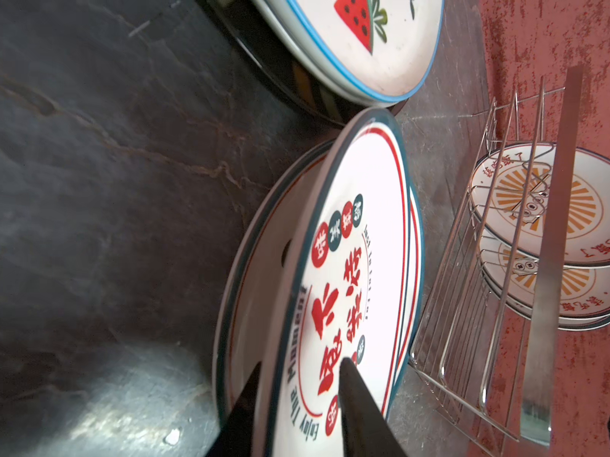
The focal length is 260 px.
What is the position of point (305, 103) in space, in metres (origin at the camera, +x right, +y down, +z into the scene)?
(0.000, -0.050, 0.110)

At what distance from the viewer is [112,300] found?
0.09m

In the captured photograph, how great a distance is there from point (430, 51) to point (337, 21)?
90 mm

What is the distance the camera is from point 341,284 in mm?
122

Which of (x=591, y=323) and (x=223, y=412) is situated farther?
(x=591, y=323)

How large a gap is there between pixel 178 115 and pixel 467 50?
0.42 m

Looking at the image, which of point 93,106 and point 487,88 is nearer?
point 93,106

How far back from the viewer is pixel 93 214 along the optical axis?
0.276ft

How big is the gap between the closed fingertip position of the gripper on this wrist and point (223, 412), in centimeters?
3.2

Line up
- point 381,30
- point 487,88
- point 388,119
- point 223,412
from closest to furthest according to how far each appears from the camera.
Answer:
point 223,412, point 388,119, point 381,30, point 487,88

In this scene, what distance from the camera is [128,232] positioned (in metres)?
0.09

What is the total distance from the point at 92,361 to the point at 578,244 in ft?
1.40

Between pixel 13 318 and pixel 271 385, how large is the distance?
77 millimetres

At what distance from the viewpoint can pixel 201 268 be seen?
0.365ft

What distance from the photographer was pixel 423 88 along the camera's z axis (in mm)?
261

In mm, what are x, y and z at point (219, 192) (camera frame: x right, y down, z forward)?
(-38, -15, 114)

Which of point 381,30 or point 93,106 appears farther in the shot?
point 381,30

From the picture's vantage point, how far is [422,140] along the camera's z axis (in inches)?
10.54

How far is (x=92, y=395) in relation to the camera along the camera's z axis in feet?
0.29

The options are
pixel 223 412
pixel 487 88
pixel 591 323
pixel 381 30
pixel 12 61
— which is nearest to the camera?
pixel 12 61

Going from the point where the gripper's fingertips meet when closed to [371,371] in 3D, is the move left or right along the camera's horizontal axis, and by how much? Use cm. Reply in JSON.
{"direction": "right", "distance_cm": 4.9}

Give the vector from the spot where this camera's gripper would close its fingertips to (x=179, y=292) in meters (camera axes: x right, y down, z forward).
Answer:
(-0.051, -0.026, 0.011)

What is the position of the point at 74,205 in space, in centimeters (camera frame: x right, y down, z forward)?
(-7.2, -0.7, 8.1)

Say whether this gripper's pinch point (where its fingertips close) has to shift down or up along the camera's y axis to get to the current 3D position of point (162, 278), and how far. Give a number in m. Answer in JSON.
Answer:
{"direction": "up", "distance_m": 0.032}

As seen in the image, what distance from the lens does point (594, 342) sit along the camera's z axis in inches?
25.36

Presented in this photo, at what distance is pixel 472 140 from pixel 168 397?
48.5 centimetres
